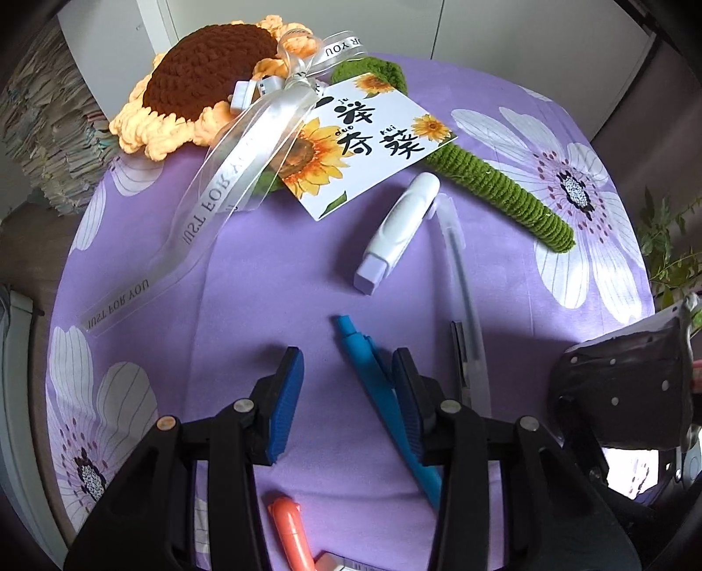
**Is the surface at (x=366, y=288) in excess of 30 centimeters from the lens? Return a boolean.**
false

**Can the camera see the green stem right now? Return a boolean.**
true

**Find a sunflower card. Give the pixel, then the depth in cm.**
(x=360, y=141), 14.1 centimeters

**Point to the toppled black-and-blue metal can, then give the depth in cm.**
I can't spot any toppled black-and-blue metal can.

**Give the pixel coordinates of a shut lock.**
I don't see any shut lock in this image.

**Distance from camera: which is greater, the surface at (x=439, y=473) or the surface at (x=433, y=192)?**
the surface at (x=433, y=192)

**Give a pixel on the crocheted sunflower, and its distance along the optical axis in cm.**
(x=206, y=79), 13.2 centimeters

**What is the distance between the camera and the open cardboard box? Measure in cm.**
I don't see an open cardboard box.

**Estimate how far the surface at (x=134, y=322) lies from the blue pen at (x=377, y=395) in the physical scene. Measure in cm.**
15.3 centimeters

